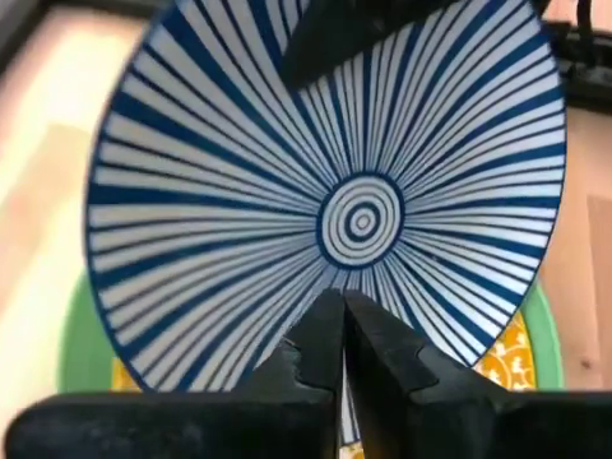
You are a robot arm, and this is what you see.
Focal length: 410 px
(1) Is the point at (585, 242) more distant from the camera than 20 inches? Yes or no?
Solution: No.
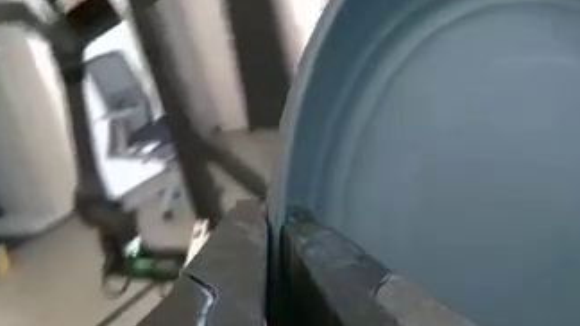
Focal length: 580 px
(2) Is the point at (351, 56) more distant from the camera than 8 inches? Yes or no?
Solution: No.
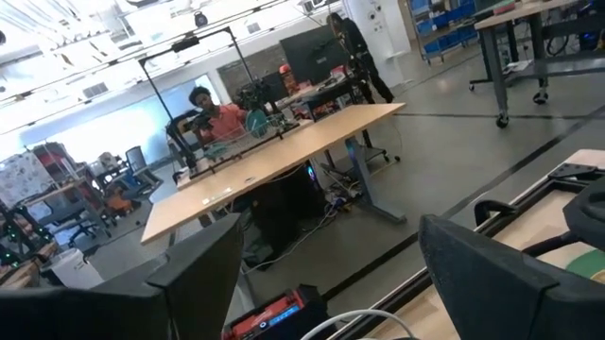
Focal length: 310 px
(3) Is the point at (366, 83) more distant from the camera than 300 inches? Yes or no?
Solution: No.
